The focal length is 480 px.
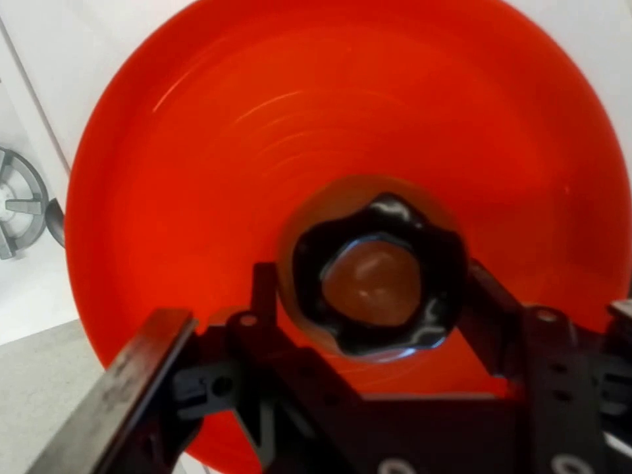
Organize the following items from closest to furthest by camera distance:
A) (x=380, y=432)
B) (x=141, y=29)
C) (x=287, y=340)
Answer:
(x=380, y=432) < (x=287, y=340) < (x=141, y=29)

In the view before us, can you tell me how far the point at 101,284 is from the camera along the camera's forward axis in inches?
6.91

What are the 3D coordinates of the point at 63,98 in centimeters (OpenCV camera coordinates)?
(-9.4, -5.2, 17.4)

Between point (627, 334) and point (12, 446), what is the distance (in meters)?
1.460

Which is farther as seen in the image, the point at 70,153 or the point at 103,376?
the point at 70,153

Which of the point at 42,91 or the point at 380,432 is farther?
the point at 42,91

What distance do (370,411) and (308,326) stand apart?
7.0 centimetres

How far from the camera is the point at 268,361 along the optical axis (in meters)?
0.098

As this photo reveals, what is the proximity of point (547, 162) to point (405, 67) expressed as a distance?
0.055 meters

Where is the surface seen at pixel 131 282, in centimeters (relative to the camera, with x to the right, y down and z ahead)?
(-7.2, 1.8, 18.3)

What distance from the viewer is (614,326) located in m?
0.123

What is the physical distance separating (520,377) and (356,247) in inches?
2.35

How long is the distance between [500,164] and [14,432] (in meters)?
1.406

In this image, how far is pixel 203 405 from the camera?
0.376 feet

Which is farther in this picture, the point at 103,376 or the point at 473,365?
the point at 473,365

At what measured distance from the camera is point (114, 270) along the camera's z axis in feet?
0.588

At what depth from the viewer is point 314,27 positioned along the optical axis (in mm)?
159

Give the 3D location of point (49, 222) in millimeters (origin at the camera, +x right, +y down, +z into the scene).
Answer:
(-244, -13, 426)

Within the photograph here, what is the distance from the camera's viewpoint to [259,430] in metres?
0.108

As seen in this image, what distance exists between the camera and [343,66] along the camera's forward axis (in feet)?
0.535

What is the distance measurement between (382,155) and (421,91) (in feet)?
0.079

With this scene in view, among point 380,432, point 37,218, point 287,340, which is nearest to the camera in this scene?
point 380,432

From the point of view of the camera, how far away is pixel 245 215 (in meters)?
0.180
